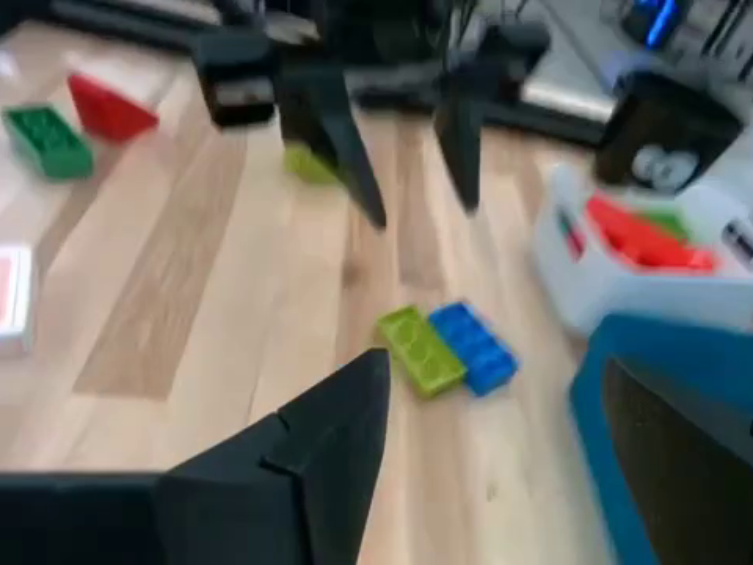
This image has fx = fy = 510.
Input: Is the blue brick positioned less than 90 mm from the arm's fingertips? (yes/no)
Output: No
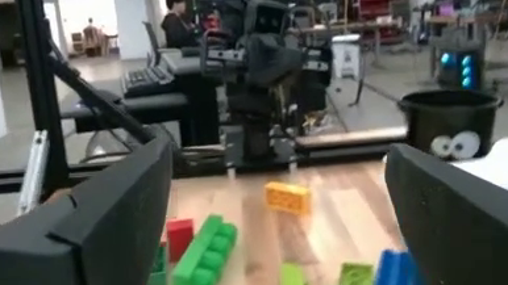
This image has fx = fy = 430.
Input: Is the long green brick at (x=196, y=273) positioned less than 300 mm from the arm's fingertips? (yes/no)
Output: No
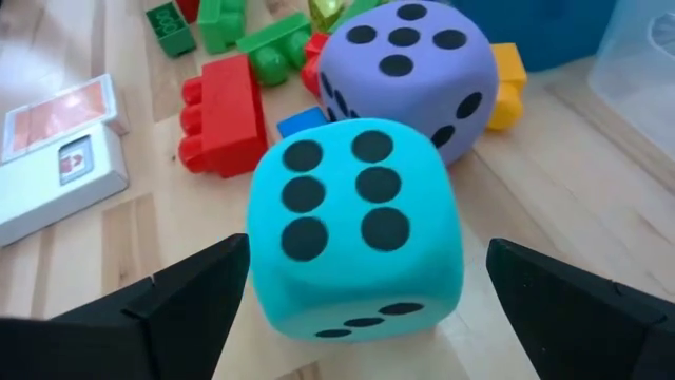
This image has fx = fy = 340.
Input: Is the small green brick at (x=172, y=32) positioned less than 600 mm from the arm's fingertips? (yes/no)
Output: Yes
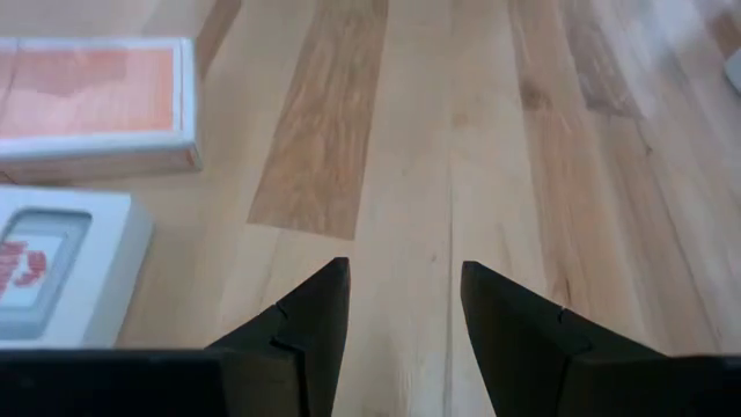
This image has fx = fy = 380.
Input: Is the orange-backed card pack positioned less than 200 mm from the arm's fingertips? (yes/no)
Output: Yes
